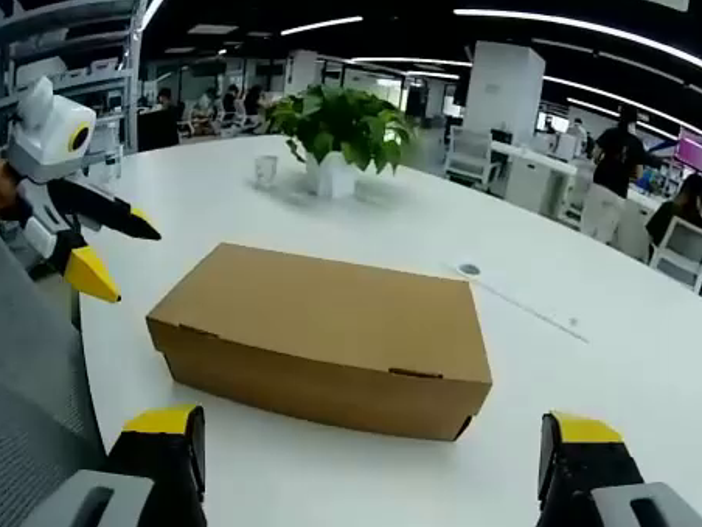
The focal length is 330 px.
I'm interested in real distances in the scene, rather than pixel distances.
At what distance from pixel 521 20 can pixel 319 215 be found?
5.004 meters

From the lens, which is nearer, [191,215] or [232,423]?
[232,423]

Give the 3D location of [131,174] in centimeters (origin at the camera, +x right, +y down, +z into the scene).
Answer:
(-81.8, -32.1, 98.7)

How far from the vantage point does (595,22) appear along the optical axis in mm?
2153

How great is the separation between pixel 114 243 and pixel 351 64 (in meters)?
6.159

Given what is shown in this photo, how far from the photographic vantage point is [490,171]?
9.972 feet

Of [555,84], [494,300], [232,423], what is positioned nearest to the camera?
[232,423]

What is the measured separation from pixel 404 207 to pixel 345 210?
167mm

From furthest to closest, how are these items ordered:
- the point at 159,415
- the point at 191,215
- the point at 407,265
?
the point at 191,215 > the point at 407,265 > the point at 159,415

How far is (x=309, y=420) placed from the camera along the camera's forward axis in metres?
0.280

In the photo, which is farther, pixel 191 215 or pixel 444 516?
pixel 191 215

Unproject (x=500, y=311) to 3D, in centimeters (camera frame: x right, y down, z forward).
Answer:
(22.8, 7.5, 46.3)

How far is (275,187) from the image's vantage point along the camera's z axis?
91.2cm

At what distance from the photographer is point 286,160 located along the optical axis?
1.236 meters

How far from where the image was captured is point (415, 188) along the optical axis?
40.57 inches

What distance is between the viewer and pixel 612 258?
2.329 ft

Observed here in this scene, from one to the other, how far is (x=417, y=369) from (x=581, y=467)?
178 millimetres

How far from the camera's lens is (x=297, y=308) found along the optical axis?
11.28 inches

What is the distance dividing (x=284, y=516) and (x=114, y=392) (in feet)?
0.715

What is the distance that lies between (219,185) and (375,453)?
857 mm

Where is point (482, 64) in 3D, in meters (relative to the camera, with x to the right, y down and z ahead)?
(2.161, -3.363, 4.482)

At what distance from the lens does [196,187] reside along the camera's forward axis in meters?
0.871

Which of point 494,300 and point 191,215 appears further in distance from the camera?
point 191,215
